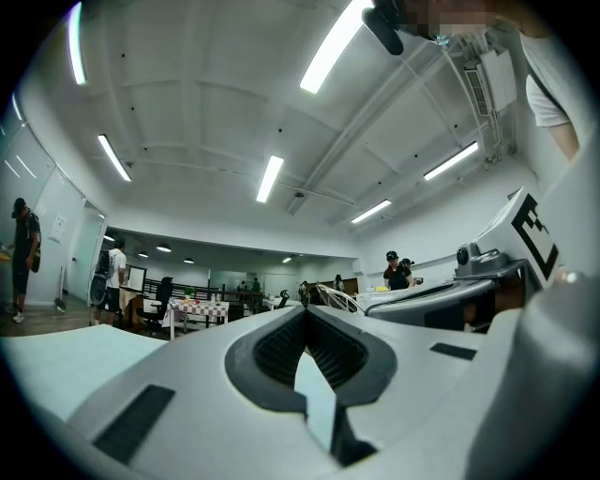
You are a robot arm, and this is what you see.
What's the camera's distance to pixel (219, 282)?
476 centimetres

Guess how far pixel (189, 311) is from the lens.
171 centimetres

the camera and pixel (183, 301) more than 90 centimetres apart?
yes

